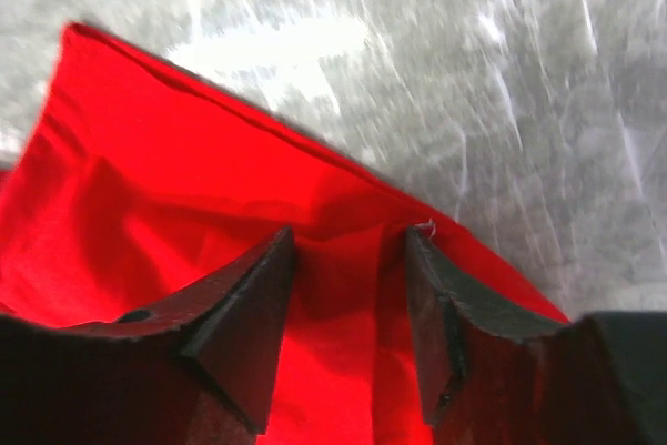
the red fabric seen at 150,177 L-R distance from jaws (cm): left 7.9
tool tip to the red fabric seen at 150,177 along axis (cm): 2.9
